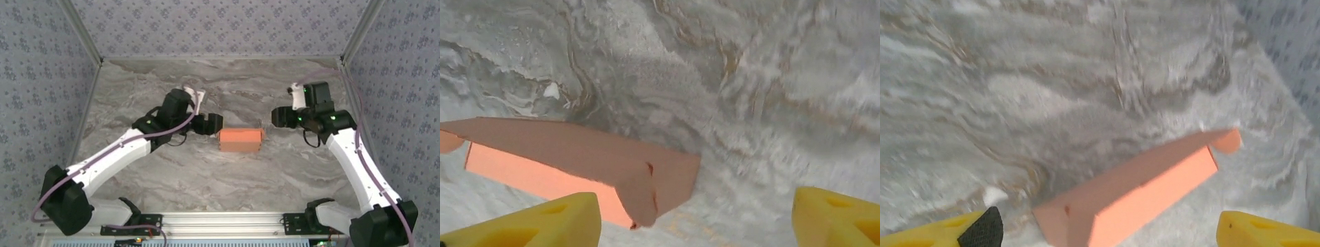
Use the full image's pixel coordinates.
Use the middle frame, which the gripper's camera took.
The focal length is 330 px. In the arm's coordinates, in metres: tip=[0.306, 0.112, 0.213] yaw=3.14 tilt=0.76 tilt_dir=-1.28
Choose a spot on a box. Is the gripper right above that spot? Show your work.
Box: at (575, 161)
Where the gripper would land: (758, 183)
Gap right in the picture: about -0.093 m
Gap up in the picture: about 0.018 m
Picture right, in the arm's axes = (cos(yaw), sin(yaw)) = (cos(3.14), sin(3.14)) = (-1.000, 0.002)
Picture up, in the arm's axes = (-sin(yaw), cos(yaw)) = (-0.002, -1.000)
Move = gap right * picture right + gap up * picture up = -0.093 * (-1.000, 0.002) + 0.018 * (-0.002, -1.000) = (0.093, -0.018) m
Goal = tip + move = (0.306, 0.112) + (0.093, -0.018) = (0.399, 0.094) m
Length of the move = sqrt(0.093^2 + (-0.018)^2) = 0.095 m
Lined up (within 0.02 m)? 0.095 >= 0.02, so no
